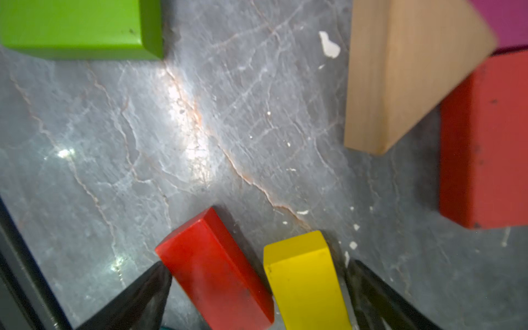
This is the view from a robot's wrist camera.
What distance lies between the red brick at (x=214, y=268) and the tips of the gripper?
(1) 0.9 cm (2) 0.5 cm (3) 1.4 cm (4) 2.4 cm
(4)
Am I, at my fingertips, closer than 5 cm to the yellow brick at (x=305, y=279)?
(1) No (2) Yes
(2)
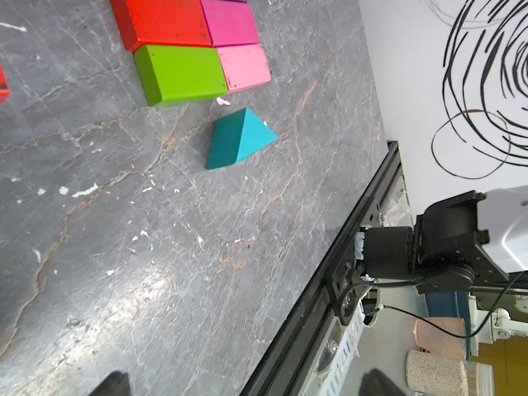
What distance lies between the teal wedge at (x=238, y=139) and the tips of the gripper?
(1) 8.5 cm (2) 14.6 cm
(2)
